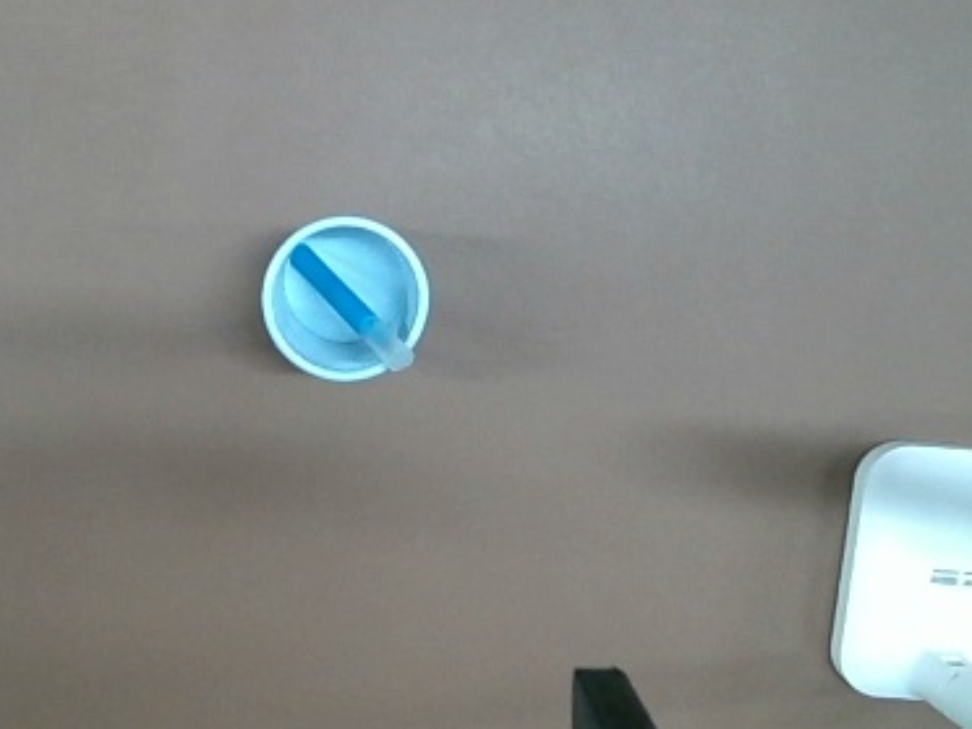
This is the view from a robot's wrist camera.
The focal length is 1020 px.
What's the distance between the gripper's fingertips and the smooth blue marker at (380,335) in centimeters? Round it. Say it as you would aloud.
Forty-one centimetres

